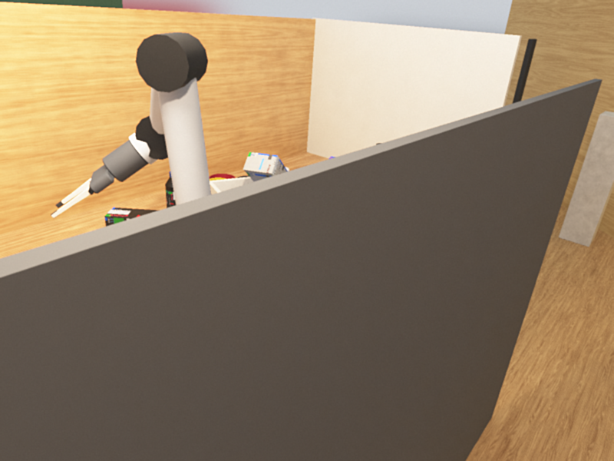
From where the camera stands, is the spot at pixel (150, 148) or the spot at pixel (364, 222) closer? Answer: the spot at pixel (364, 222)
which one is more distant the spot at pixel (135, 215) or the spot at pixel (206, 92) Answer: the spot at pixel (206, 92)
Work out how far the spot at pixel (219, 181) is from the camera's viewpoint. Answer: 141 cm
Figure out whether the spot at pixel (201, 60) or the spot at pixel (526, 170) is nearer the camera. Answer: the spot at pixel (201, 60)
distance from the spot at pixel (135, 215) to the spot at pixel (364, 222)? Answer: 91 cm
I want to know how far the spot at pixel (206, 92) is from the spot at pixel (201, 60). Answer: 83 cm
